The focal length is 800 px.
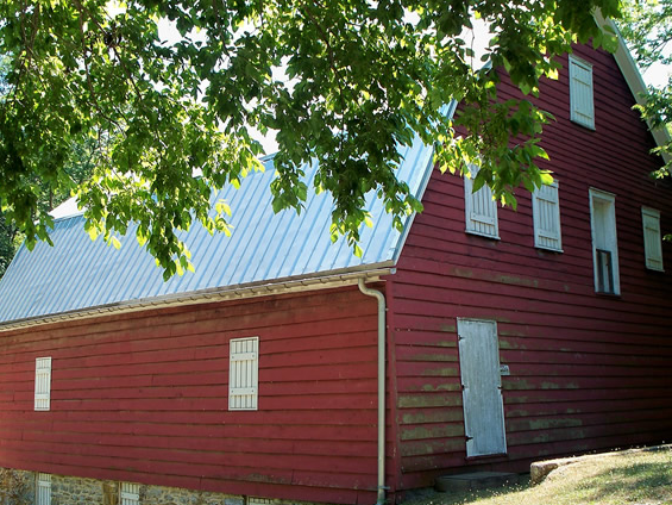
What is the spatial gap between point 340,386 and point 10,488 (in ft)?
36.0

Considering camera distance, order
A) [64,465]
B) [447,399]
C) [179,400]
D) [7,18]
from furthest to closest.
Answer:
[64,465]
[179,400]
[447,399]
[7,18]

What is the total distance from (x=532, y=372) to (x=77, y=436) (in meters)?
9.08

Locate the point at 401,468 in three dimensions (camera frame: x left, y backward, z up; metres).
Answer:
(-0.84, -10.24, -2.77)

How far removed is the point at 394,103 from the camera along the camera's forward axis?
25.0 ft

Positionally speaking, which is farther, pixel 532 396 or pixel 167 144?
pixel 532 396

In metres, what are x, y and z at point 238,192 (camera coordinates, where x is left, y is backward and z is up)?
(1.80, -14.77, 1.11)

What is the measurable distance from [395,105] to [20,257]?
50.9ft

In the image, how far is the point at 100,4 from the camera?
914 cm

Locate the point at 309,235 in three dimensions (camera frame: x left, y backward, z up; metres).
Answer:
(0.39, -11.95, 0.26)

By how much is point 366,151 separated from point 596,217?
915 cm

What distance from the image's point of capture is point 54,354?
17.1 metres

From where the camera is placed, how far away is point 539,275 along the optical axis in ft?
44.1

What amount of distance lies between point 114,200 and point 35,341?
9.73 meters

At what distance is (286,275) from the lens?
37.9 feet

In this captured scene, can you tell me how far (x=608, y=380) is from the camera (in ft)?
47.6

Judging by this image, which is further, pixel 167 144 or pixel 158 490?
pixel 158 490

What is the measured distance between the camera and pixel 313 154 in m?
8.15

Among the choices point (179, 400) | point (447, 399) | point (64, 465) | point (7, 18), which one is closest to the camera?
point (7, 18)

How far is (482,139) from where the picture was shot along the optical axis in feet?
23.8

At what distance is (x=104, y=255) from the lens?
1674 cm

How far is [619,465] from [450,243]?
12.5ft

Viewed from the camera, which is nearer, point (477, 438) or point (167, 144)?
point (167, 144)
